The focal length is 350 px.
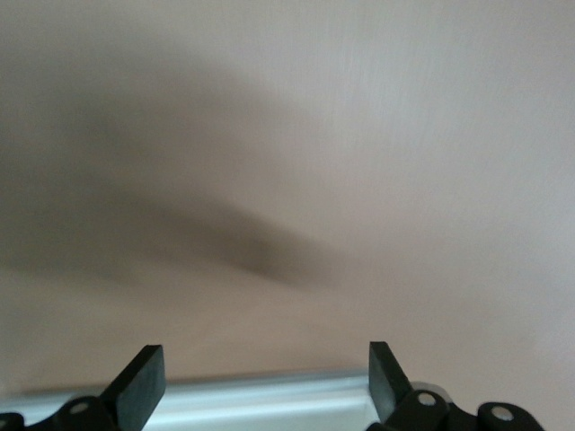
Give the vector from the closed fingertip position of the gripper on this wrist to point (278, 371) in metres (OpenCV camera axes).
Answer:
(0.002, 0.050, 0.093)

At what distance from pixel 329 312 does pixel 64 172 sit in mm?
183

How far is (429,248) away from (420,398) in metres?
0.136

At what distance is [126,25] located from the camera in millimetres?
164

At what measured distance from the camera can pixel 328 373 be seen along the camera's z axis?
25.9 centimetres

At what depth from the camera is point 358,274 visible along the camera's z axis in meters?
0.229

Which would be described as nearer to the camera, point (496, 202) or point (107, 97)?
point (107, 97)

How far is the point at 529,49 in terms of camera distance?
0.183 meters

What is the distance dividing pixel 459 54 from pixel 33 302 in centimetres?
29.1

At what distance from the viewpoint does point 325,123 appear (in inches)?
7.46

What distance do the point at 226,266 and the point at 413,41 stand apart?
164 mm

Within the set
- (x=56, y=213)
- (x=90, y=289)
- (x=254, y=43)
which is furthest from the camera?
(x=90, y=289)

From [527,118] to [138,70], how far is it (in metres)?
0.214

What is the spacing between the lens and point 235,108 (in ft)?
0.600

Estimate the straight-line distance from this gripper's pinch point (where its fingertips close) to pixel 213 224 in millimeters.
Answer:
82

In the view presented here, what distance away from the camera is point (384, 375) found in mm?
122

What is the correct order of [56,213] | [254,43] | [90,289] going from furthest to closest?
1. [90,289]
2. [56,213]
3. [254,43]

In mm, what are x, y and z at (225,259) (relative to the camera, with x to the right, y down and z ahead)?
(-40, 25, 218)

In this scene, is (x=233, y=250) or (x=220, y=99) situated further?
(x=233, y=250)

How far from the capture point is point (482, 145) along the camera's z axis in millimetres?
201

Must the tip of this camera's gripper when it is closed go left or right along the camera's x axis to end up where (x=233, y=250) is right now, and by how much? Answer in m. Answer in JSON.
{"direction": "left", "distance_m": 0.025}

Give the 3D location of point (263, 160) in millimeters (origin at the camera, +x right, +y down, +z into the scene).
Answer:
(-15, -33, 195)

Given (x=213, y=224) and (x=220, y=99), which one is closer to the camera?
(x=220, y=99)

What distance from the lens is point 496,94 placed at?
0.191 meters

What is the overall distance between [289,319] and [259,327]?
0.022 m

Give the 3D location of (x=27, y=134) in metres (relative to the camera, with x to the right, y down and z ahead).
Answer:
(-0.137, -0.045, 0.180)

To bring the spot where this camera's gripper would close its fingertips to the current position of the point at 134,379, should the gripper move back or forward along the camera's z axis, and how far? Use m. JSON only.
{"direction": "back", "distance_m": 0.042}
